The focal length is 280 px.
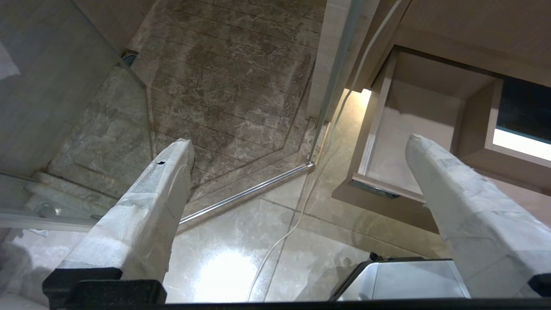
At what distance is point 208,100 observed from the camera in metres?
0.990

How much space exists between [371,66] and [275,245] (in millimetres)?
577

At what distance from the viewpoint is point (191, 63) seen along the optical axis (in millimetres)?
1036

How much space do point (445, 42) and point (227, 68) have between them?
70.6 centimetres

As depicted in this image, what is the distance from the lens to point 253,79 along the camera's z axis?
1.027 m

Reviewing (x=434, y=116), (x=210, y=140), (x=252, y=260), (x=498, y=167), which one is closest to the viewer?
(x=498, y=167)

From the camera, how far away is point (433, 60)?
0.666 metres

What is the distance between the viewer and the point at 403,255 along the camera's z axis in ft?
2.837

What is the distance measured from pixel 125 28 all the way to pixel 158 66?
18.8 centimetres

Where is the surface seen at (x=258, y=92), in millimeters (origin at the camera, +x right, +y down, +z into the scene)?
(-64, -235, 1009)

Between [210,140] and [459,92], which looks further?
[210,140]

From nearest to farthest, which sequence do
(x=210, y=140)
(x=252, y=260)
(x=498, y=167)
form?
(x=498, y=167)
(x=252, y=260)
(x=210, y=140)

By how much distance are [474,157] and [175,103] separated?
90.3 cm

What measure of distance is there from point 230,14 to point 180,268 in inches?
37.46

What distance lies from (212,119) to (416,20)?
66.0 centimetres

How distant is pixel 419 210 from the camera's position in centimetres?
56.2

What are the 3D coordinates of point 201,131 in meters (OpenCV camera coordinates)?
(-0.253, -0.090, 0.952)

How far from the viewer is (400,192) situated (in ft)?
1.670

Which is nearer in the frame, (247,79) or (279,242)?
(279,242)

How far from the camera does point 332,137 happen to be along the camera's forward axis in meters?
0.961

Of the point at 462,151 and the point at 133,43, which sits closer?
the point at 462,151

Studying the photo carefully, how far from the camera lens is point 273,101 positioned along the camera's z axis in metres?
1.000

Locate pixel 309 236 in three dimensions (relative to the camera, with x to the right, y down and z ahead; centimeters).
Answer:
(10.3, 24.2, 87.2)
